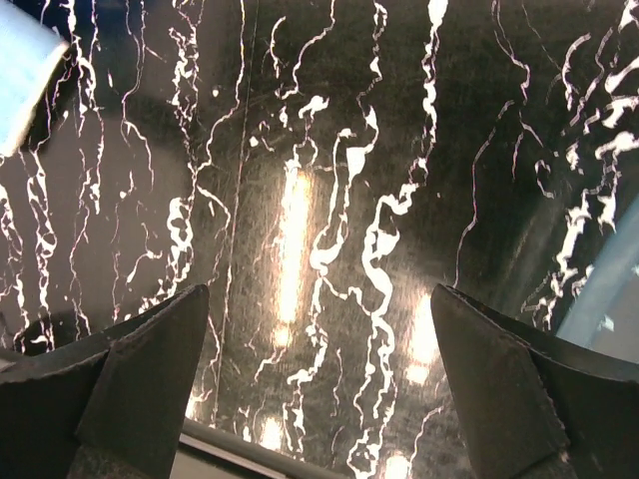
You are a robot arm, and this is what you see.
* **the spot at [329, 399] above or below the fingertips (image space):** below
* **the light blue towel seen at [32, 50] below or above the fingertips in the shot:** above
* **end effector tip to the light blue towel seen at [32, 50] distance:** 34.7 cm
